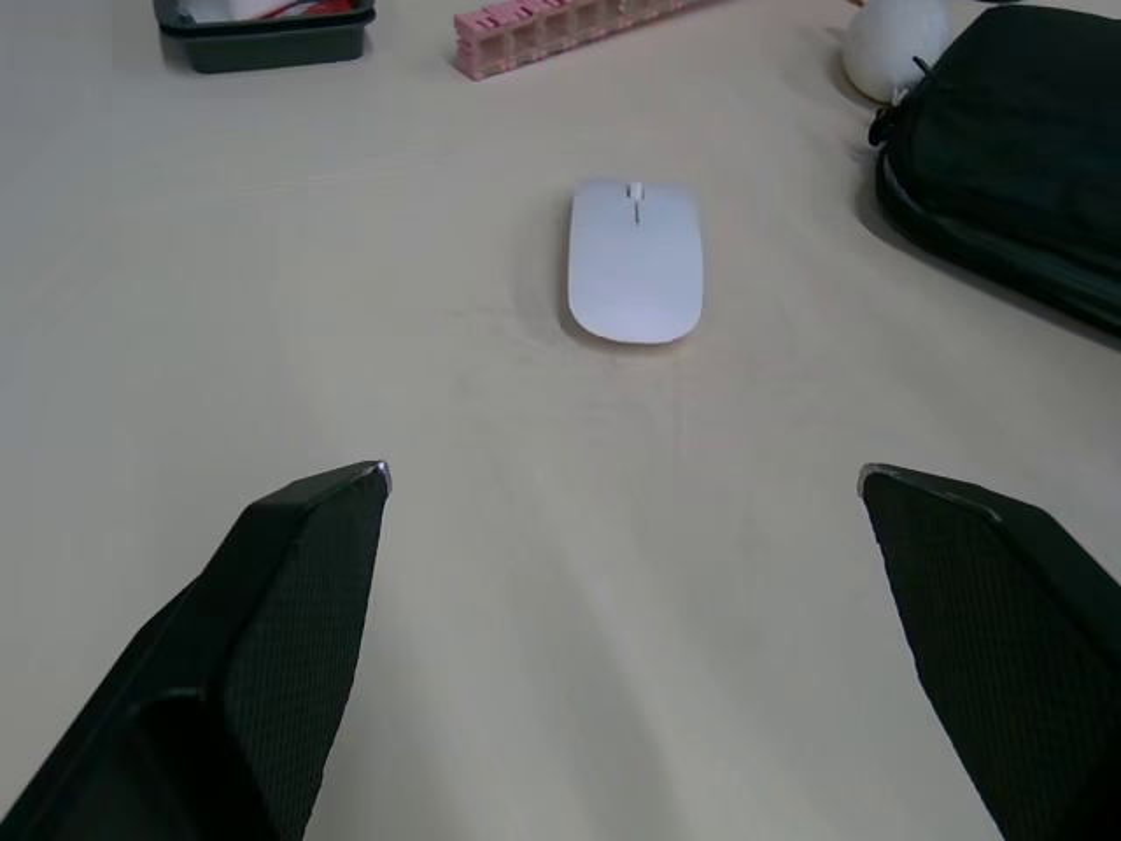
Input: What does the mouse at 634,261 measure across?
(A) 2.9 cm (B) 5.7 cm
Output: (B)
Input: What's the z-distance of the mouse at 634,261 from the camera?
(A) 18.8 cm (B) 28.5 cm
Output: (B)
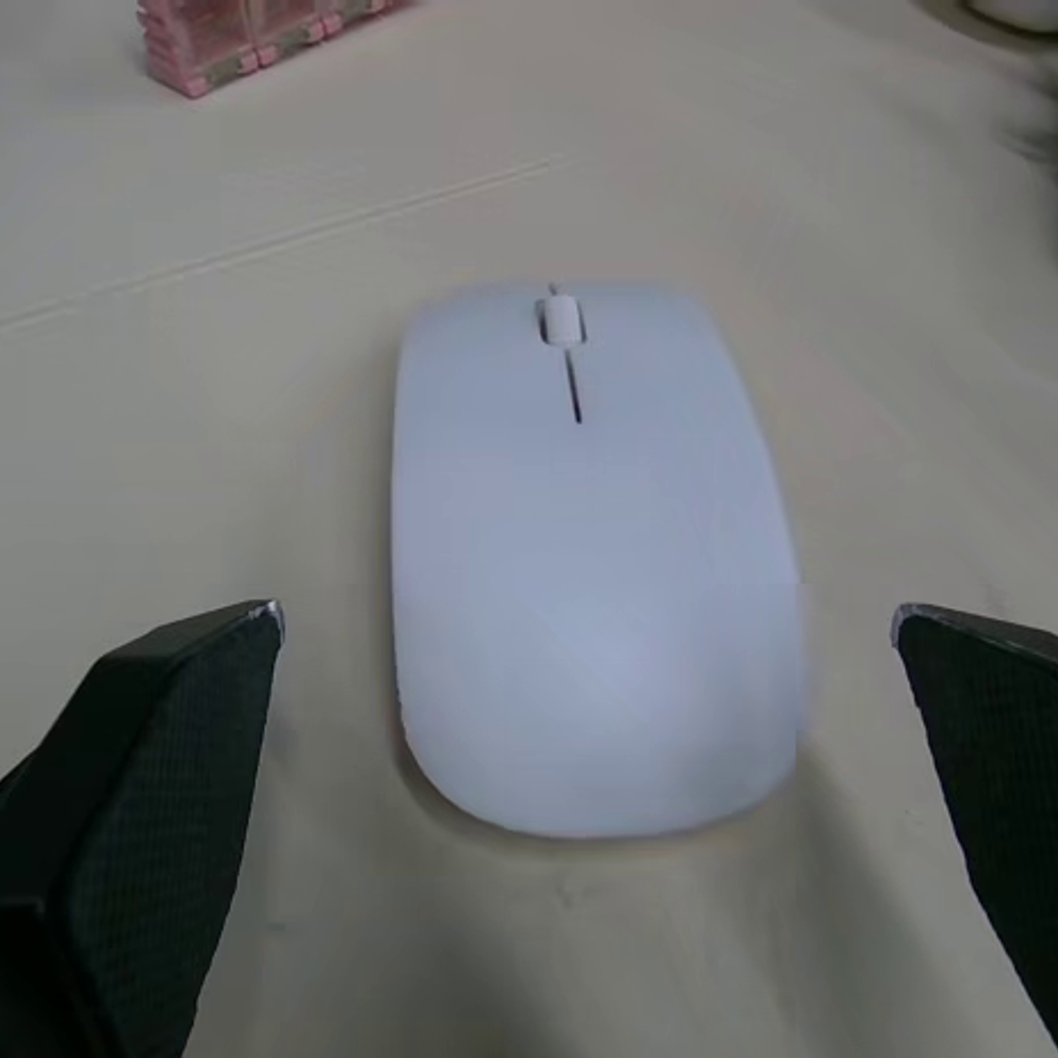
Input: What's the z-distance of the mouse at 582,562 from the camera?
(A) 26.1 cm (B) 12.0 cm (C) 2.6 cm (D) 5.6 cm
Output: (B)
